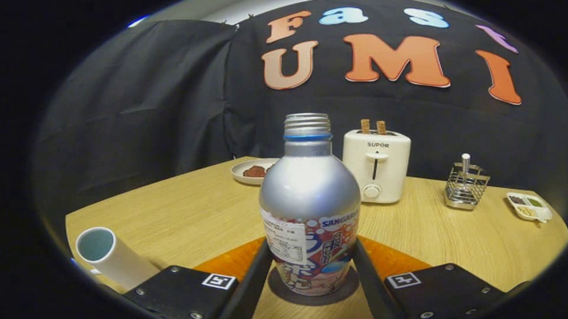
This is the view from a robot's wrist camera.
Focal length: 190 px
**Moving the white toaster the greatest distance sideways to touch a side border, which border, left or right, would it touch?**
Left

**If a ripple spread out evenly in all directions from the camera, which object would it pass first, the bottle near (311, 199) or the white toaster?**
The bottle

